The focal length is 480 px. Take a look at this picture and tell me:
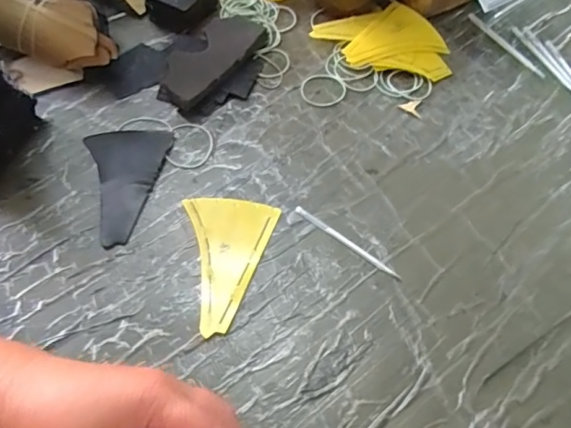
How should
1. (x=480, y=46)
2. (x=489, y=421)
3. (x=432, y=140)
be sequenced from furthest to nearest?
1. (x=480, y=46)
2. (x=432, y=140)
3. (x=489, y=421)

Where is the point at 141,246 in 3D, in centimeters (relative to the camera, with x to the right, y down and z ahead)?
(-12.5, 2.8, 42.4)

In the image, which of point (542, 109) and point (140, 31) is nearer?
point (542, 109)

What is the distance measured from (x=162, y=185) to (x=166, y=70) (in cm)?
13.0

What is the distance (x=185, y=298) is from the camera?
0.398 m

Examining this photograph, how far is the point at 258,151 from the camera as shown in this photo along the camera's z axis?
0.469 metres

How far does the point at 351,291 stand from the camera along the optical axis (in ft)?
1.313

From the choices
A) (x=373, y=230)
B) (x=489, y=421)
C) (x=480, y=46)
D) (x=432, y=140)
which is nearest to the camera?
(x=489, y=421)

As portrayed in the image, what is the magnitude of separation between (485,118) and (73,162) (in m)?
0.406

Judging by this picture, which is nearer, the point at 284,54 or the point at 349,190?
the point at 349,190

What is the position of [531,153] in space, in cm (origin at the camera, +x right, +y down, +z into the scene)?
(23.5, -5.8, 45.6)

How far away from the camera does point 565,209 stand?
42.8 centimetres

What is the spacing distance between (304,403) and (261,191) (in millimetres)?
189

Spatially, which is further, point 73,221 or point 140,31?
point 140,31

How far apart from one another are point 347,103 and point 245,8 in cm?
17.4

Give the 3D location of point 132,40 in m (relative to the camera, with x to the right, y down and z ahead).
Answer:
(-0.170, -0.193, 0.542)

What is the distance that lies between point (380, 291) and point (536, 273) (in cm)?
13.3

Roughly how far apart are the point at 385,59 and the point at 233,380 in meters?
0.353

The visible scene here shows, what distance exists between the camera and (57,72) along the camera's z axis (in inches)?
20.03

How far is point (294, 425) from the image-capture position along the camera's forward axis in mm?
351

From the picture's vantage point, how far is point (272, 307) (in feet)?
1.299

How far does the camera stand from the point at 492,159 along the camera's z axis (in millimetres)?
456

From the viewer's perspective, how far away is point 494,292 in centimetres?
39.5
